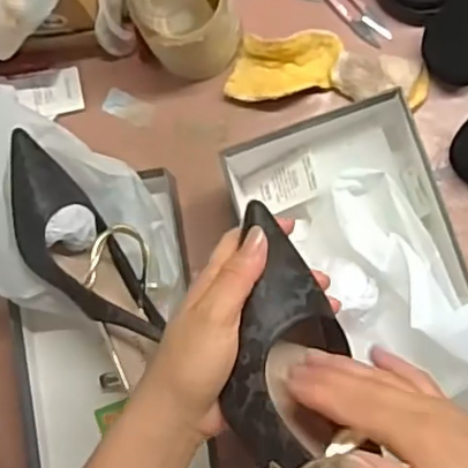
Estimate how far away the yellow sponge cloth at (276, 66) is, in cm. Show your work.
Opposite edges: (229, 71), (337, 62)
Actual size: about 9.9 cm
Size in the image = sqrt((337 - 229)^2 + (71 - 62)^2) = 108 px
Focal length: about 730 px
Depth = focal length * actual size / size in the image = 730 * 9.9 / 108 = 66.9 cm
